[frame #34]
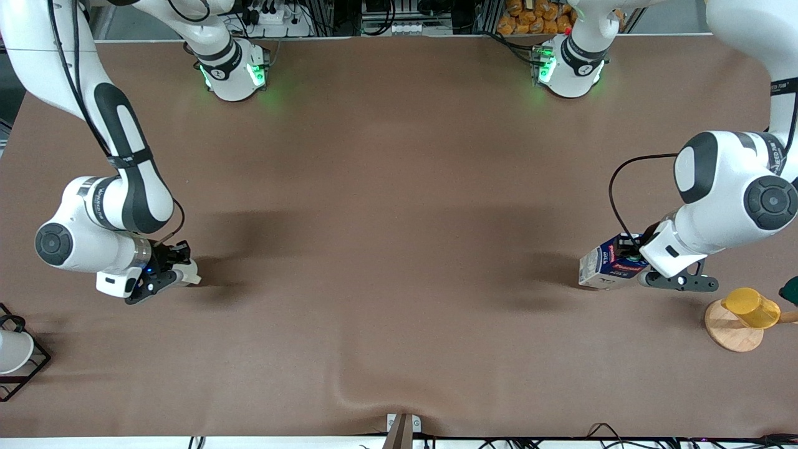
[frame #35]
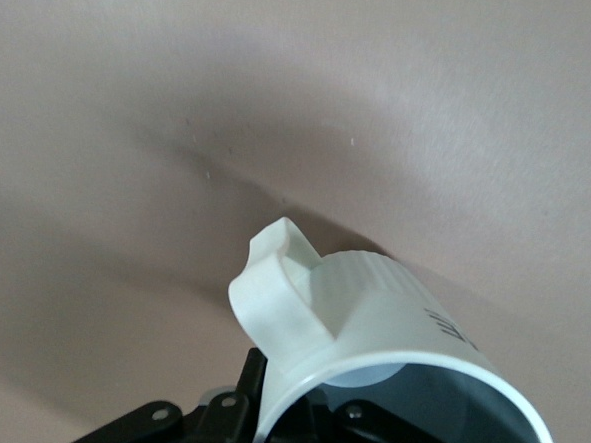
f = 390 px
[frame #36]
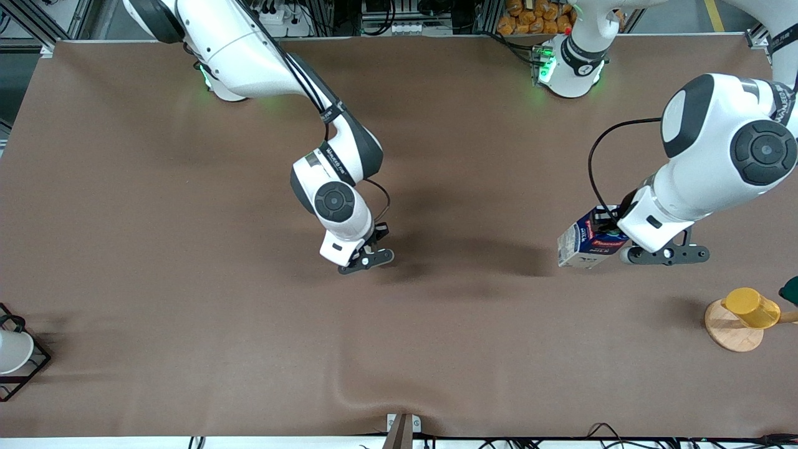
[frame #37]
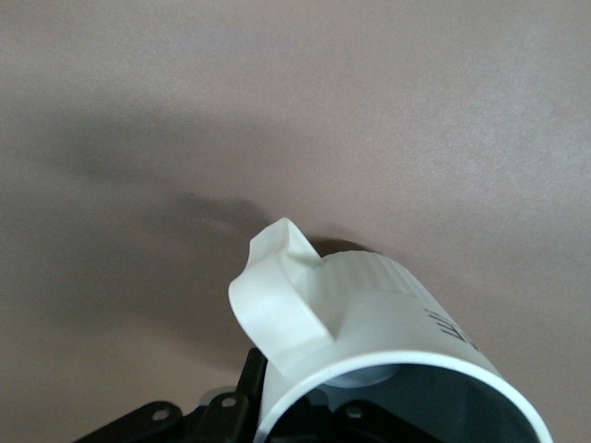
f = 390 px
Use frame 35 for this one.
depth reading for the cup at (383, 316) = 4.5 inches
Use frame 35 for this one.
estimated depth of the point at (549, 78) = 7.2 inches
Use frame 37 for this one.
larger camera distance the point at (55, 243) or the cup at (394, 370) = The point at (55, 243)
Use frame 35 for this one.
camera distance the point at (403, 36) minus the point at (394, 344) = 3.6 inches
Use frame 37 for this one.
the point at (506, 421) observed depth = 4.7 inches
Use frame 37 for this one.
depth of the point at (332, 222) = 8.1 inches
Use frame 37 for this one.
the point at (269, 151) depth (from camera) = 7.9 inches
